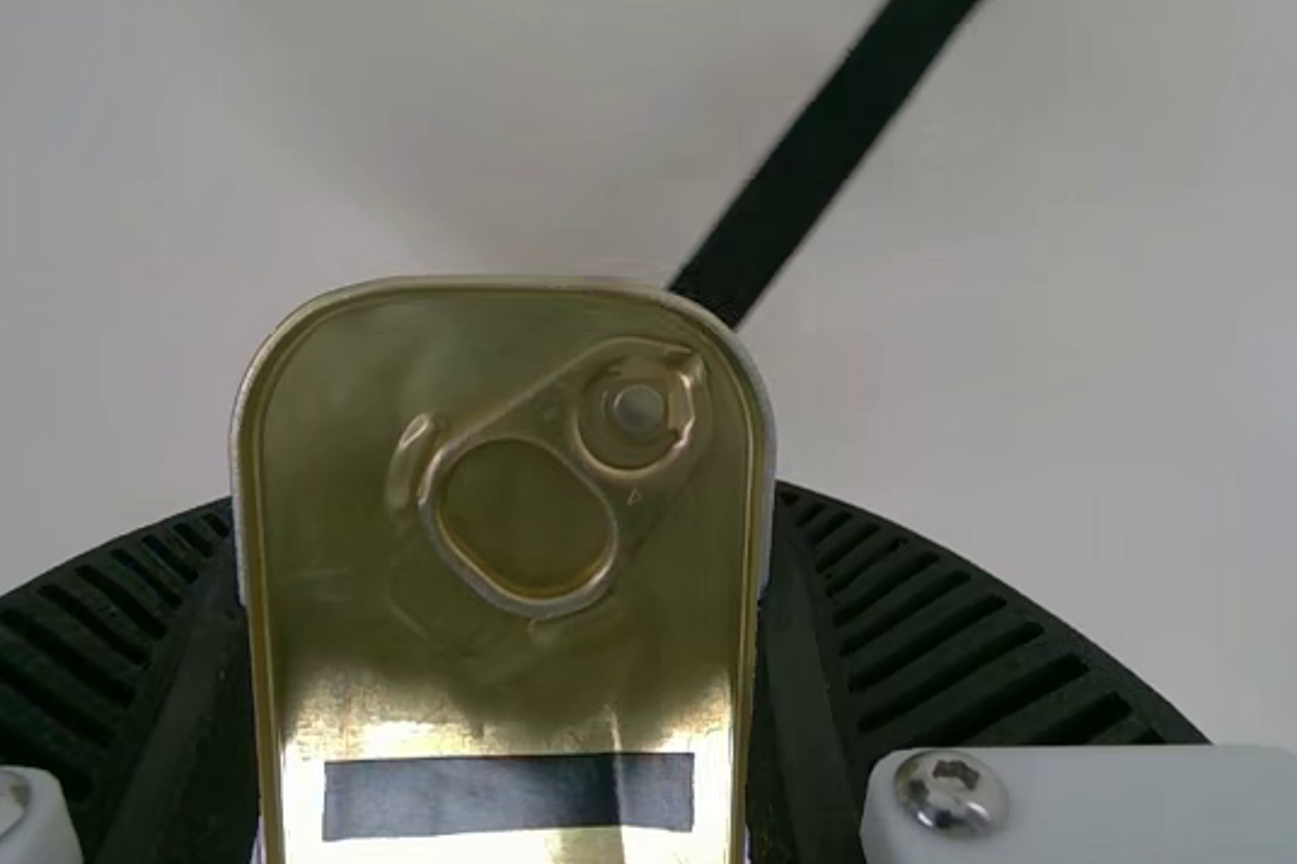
how long is the black strip at <574, 790> actually, not in the image
3.8 centimeters

Checking: how far is the tin at <504, 480> from the black strip at <574, 790>?
3.3 centimeters

